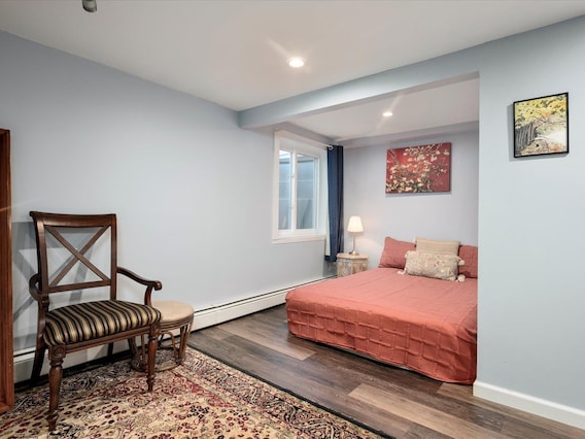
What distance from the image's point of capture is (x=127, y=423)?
1894 millimetres

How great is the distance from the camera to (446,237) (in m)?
4.44

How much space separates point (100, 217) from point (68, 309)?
71 cm

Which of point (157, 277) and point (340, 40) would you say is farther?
point (157, 277)

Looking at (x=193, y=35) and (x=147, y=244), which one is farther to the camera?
(x=147, y=244)

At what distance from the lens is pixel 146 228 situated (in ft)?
9.88

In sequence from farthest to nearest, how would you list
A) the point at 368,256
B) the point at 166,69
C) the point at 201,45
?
the point at 368,256 > the point at 166,69 > the point at 201,45

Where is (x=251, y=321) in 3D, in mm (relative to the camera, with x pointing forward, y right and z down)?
(3704, -444, 1107)

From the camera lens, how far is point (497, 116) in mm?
2127

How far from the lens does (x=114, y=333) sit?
2.11 meters

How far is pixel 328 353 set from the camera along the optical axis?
2885mm

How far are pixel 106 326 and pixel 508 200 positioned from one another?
2583 millimetres

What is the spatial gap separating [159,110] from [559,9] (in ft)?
9.61

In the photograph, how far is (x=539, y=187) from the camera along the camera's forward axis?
2.00m

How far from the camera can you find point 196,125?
3.37 metres

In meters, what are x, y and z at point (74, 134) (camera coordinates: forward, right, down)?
(2.56, -1.64, -0.64)

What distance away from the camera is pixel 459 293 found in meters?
3.24

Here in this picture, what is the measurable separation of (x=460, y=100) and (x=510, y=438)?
9.20 ft

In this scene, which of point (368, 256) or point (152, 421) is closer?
point (152, 421)

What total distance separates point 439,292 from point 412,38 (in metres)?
2.25

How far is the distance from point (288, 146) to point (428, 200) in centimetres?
204

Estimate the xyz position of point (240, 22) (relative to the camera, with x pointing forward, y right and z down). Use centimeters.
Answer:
(202, -31, -117)

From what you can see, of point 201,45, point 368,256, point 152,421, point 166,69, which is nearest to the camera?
point 152,421
